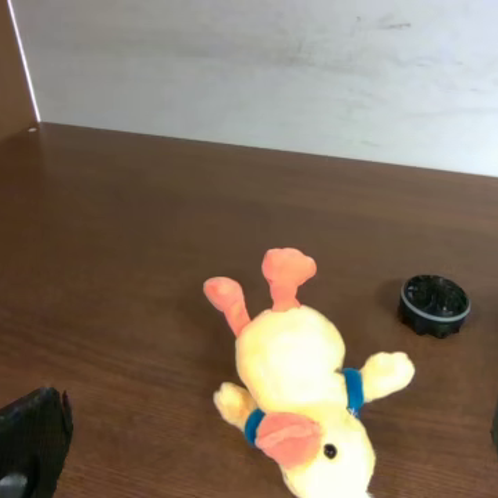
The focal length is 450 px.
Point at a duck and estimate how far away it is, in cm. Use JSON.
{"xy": [298, 381], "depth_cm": 24.5}
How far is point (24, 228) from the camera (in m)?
0.45
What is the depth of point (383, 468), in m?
0.26
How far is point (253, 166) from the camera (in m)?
0.59
